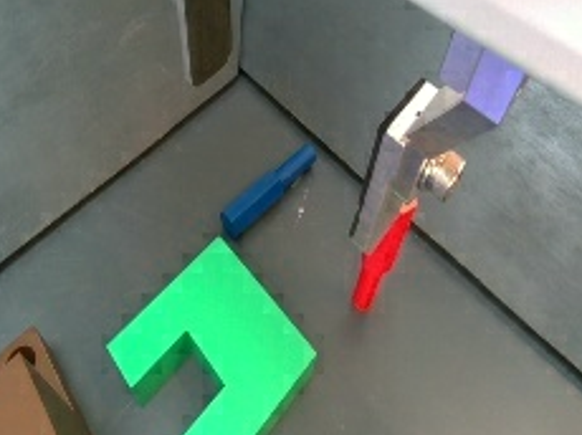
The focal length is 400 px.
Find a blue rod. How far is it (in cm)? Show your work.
Pixel: (269, 193)
Edge pixels: (259, 179), (280, 200)
Apparent size = sqrt((280 - 259)**2 + (200 - 179)**2) = 30 px
Physical size ~ 2.4 cm
Distance from the camera = focal length * physical size / apparent size = 400 * 2.4 / 30 = 32.0 cm
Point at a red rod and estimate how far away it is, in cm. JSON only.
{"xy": [383, 256], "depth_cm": 25.8}
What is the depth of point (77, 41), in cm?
33.8
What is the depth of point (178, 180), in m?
0.370
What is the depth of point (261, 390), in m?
0.252
